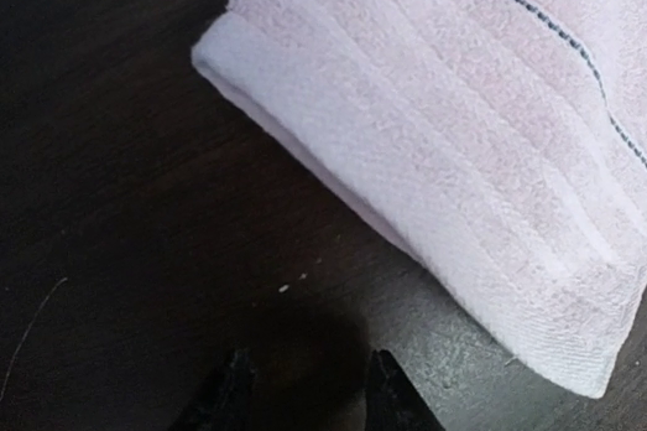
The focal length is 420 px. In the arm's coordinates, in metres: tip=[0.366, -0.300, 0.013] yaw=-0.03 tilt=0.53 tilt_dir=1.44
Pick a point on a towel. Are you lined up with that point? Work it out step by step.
Towel: at (463, 52)
Where the gripper would land: (306, 366)
Gap right in the image ≈ 0.041 m
Gap up in the image ≈ 0.080 m
Image right, in the arm's axes = (cos(yaw), sin(yaw)) = (cos(-0.03), sin(-0.03)) = (1.000, -0.030)
Image up, in the arm's axes = (-sin(yaw), cos(yaw)) = (0.030, 1.000)
Move = gap right × image right + gap up × image up = 0.041 × (1.000, -0.030) + 0.080 × (0.030, 1.000) = (0.043, 0.079) m
New position = tip + move = (0.366, -0.300) + (0.043, 0.079) = (0.409, -0.221) m
Length of the move = √(0.043² + 0.079²) = 0.090 m
Lined up (within 0.02 m)? 0.090 ≥ 0.02, so no
